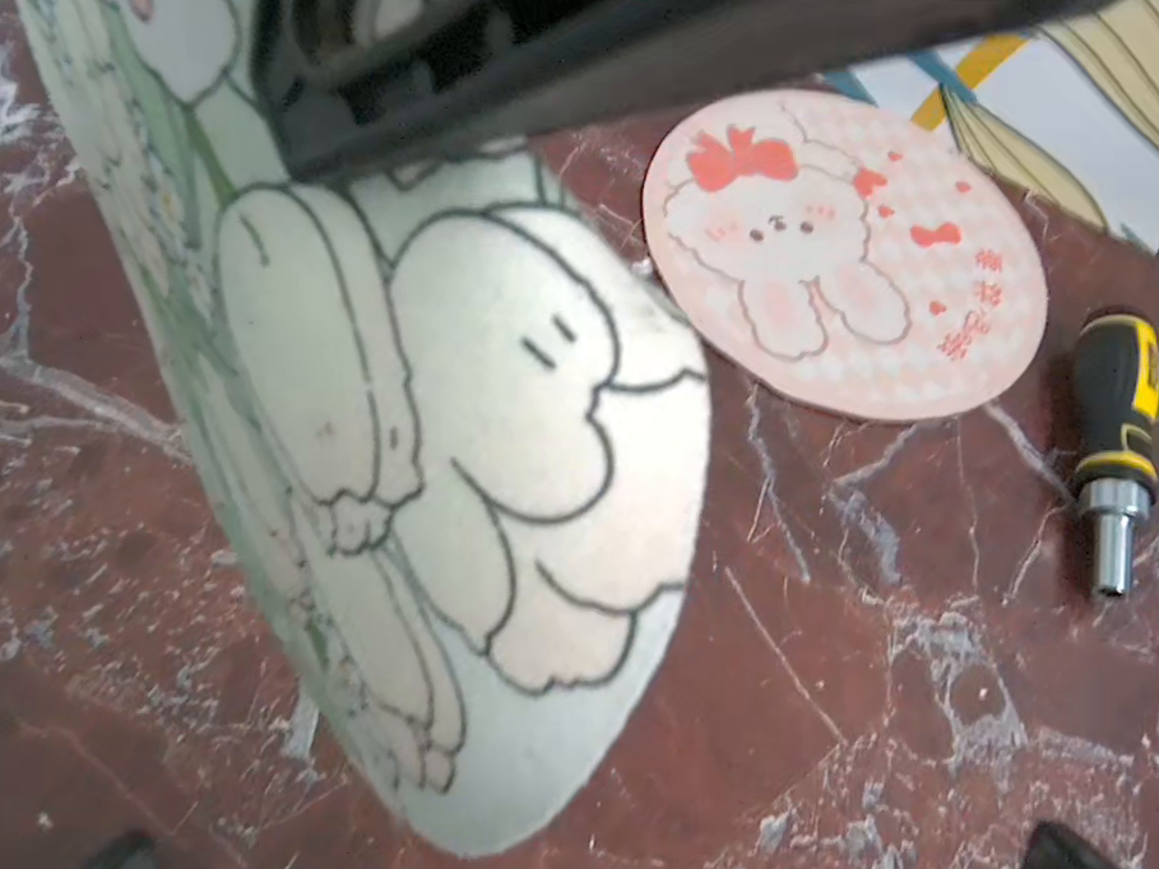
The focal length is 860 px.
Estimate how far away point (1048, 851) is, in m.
0.090
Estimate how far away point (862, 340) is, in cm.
34.7
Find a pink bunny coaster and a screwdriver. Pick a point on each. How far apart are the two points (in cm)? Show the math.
Pink bunny coaster: at (840, 247), depth ~ 37.5 cm
Screwdriver: at (1113, 482), depth ~ 30.4 cm
Difference across the image ~ 11.6 cm
Depth difference = 37.5 - 30.4 = 7.1 cm
Total distance = sqrt(difference across the image**2 + depth difference**2) = sqrt(11.6**2 + 7.1**2) = 13.6 cm
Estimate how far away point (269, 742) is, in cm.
24.0
